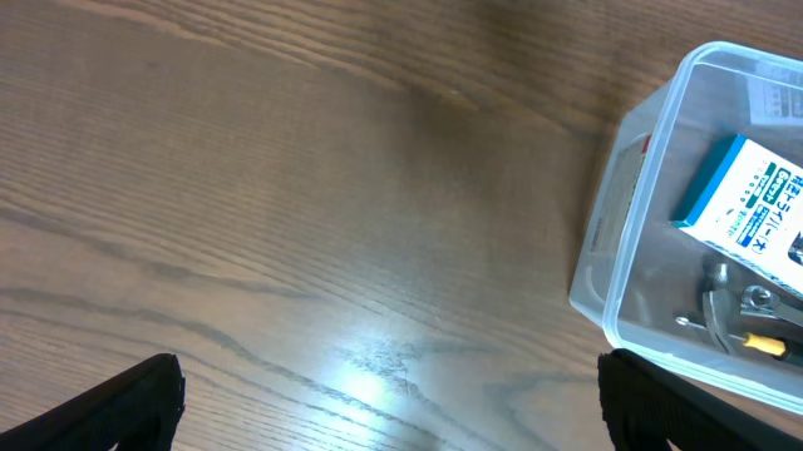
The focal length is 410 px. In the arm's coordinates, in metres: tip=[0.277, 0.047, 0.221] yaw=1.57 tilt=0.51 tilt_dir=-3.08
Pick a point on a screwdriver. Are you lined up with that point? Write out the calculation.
Screwdriver: pixel (759, 343)
Going straight down, the gripper lands at: (412, 284)
Error right in the picture ≈ 0.265 m
Error up in the picture ≈ -0.042 m
Picture right, in the arm's axes = (cos(yaw), sin(yaw)) = (cos(1.57), sin(1.57)) = (0.001, 1.000)
Picture up, in the arm's axes = (-sin(yaw), cos(yaw)) = (-1.000, 0.001)
Move = error right × picture right + error up × picture up = 0.265 × (0.001, 1.000) + (-0.042) × (-1.000, 0.001) = (0.042, 0.265) m
Goal = tip + move = (0.277, 0.047) + (0.042, 0.265) = (0.319, 0.312) m
Length of the move = √(0.042² + 0.265²) = 0.268 m
Lined up (within 0.02 m)? 0.268 ≥ 0.02, so no
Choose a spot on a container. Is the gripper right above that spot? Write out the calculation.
Container: pixel (732, 94)
Going straight down, the gripper lands at: (412, 284)
Error right in the picture ≈ 0.217 m
Error up in the picture ≈ 0.135 m
Picture right, in the arm's axes = (cos(yaw), sin(yaw)) = (cos(1.57), sin(1.57)) = (0.001, 1.000)
Picture up, in the arm's axes = (-sin(yaw), cos(yaw)) = (-1.000, 0.001)
Move = error right × picture right + error up × picture up = 0.217 × (0.001, 1.000) + 0.135 × (-1.000, 0.001) = (-0.135, 0.217) m
Goal = tip + move = (0.277, 0.047) + (-0.135, 0.217) = (0.142, 0.264) m
Length of the move = √((-0.135)² + 0.217²) = 0.256 m
Lined up (within 0.02 m)? 0.256 ≥ 0.02, so no
